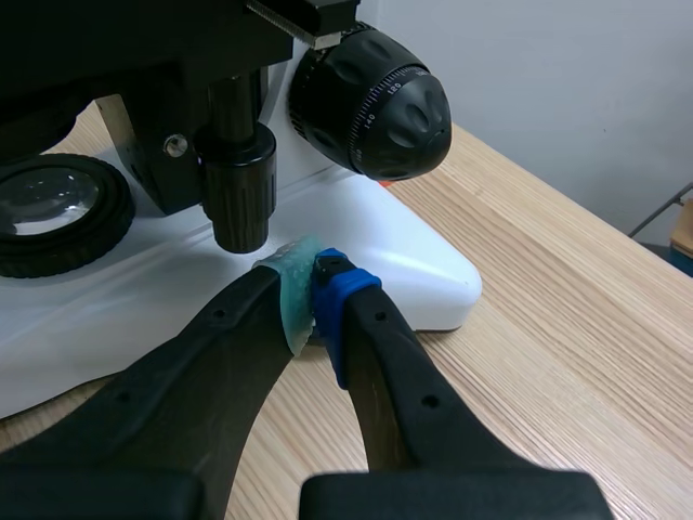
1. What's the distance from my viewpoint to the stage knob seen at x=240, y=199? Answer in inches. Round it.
about 6 in
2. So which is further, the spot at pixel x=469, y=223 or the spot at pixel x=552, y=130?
the spot at pixel x=552, y=130
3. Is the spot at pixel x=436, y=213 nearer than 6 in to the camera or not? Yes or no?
no
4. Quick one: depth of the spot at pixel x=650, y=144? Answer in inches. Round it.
about 39 in
